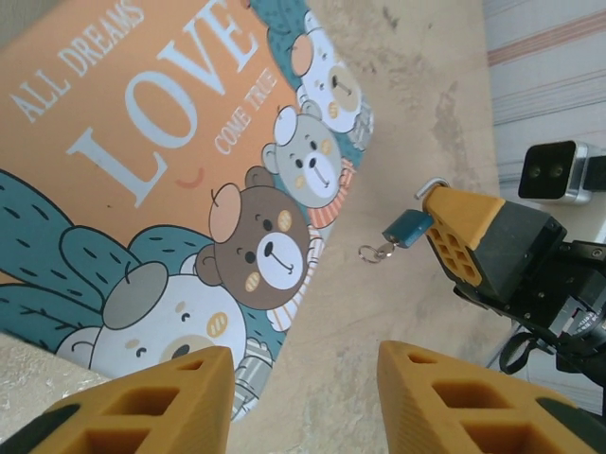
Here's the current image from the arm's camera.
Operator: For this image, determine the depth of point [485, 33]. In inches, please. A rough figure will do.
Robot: 24
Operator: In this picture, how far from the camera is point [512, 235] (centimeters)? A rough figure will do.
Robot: 22
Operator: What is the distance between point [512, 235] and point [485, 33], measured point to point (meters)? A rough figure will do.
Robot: 0.54
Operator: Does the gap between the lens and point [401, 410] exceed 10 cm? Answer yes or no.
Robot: no
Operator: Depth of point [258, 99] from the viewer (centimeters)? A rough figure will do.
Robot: 15
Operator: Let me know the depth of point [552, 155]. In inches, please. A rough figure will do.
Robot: 10
